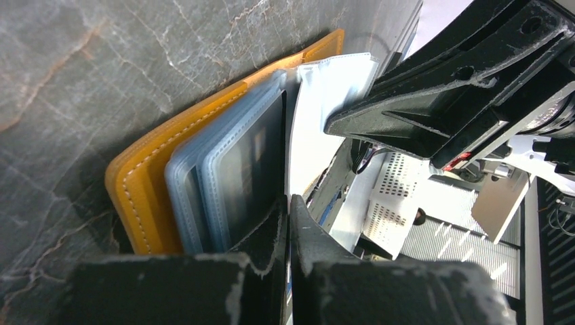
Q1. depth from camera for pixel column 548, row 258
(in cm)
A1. 273.5 cm

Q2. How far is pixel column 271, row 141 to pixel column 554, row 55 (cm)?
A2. 14.7 cm

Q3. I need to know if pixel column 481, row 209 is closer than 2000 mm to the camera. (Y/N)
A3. Y

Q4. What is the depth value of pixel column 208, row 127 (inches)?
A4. 3.5 in

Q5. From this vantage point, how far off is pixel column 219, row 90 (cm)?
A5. 9.8 cm

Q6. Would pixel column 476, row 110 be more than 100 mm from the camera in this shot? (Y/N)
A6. Y

